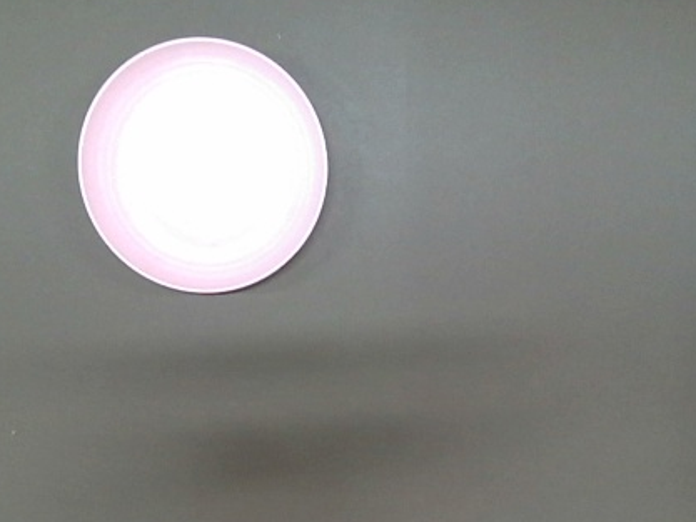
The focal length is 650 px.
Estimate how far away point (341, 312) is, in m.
0.55
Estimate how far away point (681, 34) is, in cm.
51.7
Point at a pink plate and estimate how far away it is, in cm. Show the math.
Location: (202, 157)
Endpoints: (202, 39), (202, 292)
Size in the image = 292 − 39 = 253 px
Physical size ≈ 19.8 cm
Distance = focal length × physical size ÷ size in the image = 650 × 19.8 ÷ 253 = 50.9 cm
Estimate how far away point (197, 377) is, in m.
0.56
